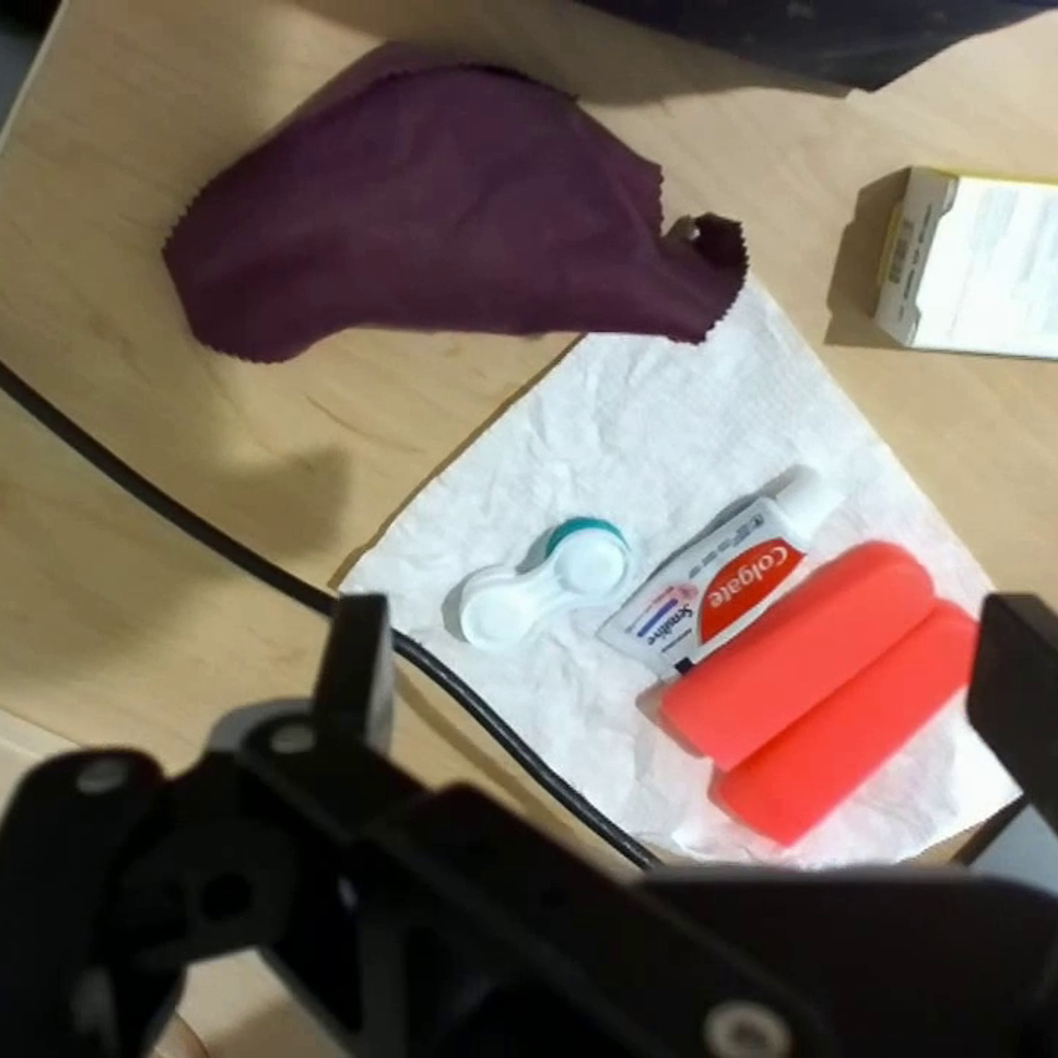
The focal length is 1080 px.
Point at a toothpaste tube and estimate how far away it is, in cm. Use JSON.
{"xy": [711, 589], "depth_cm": 38.9}
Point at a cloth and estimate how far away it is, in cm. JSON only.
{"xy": [444, 207], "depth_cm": 30.0}
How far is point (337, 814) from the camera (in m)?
0.101
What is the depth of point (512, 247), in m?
0.300
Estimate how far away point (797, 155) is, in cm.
33.6
